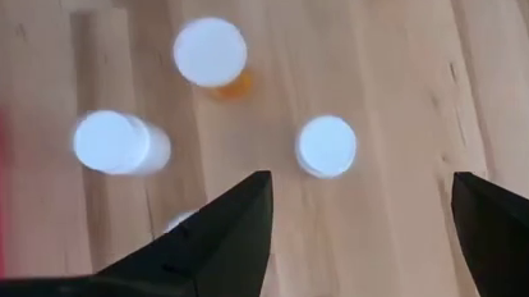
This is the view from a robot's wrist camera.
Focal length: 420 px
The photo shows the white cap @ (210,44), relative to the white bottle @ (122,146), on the right.
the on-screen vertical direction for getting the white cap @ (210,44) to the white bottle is down
